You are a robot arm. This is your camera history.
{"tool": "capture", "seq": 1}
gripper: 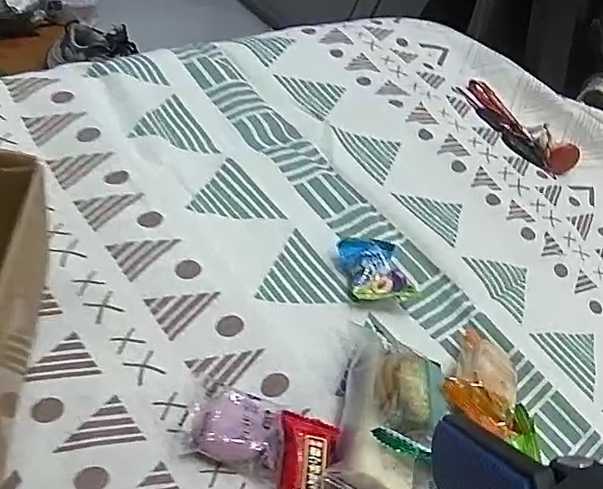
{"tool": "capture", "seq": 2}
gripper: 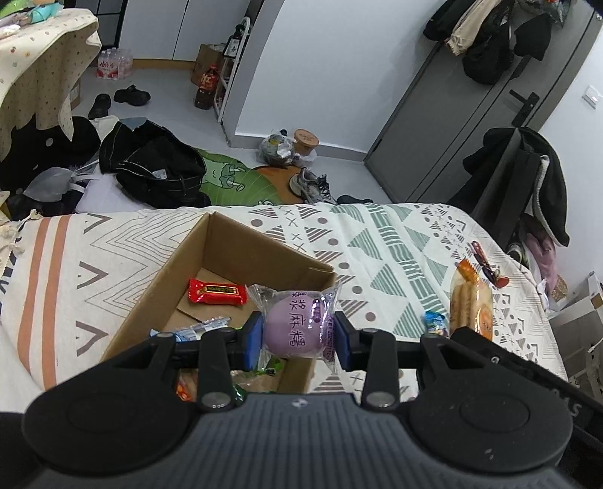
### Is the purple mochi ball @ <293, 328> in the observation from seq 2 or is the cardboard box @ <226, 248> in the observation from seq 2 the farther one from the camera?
The cardboard box.

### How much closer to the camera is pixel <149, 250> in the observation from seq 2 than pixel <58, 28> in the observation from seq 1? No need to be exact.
1.02 m.

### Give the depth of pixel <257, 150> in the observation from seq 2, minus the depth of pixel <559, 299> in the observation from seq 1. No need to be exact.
0.84 m.

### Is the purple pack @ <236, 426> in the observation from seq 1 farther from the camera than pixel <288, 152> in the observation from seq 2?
Nope.

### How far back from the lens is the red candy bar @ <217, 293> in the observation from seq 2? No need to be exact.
0.31 m.

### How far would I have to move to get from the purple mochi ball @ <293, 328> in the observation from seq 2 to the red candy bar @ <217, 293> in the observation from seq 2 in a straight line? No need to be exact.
0.20 m.

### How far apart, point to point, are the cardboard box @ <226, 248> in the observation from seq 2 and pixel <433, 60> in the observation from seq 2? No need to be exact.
1.64 m.

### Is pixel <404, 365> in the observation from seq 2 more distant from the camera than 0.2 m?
Nope.

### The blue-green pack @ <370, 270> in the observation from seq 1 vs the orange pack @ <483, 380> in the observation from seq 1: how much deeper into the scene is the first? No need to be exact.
0.09 m.

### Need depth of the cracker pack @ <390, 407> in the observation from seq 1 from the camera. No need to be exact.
0.35 m.

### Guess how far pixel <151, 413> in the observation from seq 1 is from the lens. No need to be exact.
0.34 m.

